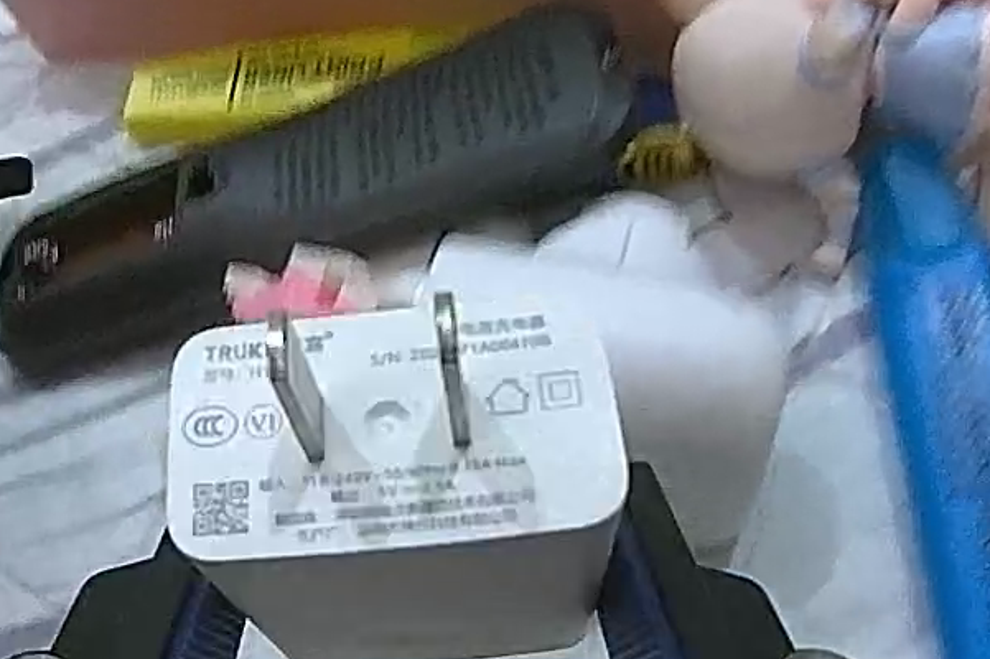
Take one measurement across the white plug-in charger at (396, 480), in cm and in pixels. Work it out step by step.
Real size ≈ 4.1 cm
Edges: (164, 500), (627, 461)
Size in pixels = sqrt((627 - 164)^2 + (500 - 461)^2) = 465 px
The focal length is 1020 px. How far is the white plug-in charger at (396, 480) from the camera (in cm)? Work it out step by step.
Depth = focal length * real size / size in pixels = 1020 * 4.1 / 465 = 9.0 cm
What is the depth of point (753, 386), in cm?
13.8
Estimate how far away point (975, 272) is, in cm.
16.2
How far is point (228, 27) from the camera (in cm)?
24.9
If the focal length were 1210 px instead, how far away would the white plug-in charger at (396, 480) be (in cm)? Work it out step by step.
Depth = focal length * real size / size in pixels = 1210 * 4.1 / 465 = 10.7 cm
